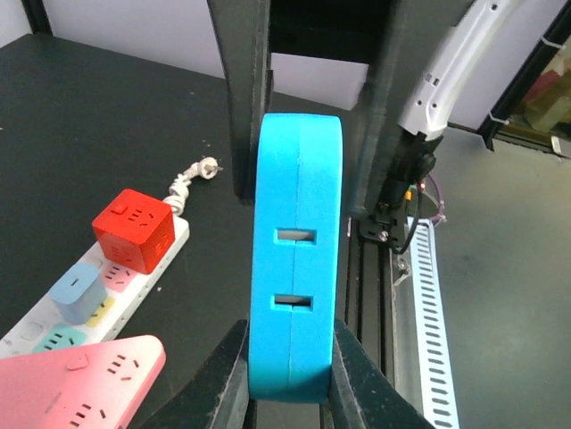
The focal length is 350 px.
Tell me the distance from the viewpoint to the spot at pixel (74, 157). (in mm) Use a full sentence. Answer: From the viewpoint of this photo, the spot at pixel (74, 157) is 519 mm away.
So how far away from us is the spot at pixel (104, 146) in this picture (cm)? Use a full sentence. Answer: The distance between the lens and the spot at pixel (104, 146) is 54.7 cm.
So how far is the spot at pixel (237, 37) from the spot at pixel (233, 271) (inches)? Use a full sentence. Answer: The estimated distance from the spot at pixel (233, 271) to the spot at pixel (237, 37) is 14.6 in.
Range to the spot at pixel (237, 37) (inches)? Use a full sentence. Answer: The spot at pixel (237, 37) appears at a camera distance of 3.7 in.
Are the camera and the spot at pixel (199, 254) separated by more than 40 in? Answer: No
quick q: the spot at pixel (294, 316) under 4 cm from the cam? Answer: No
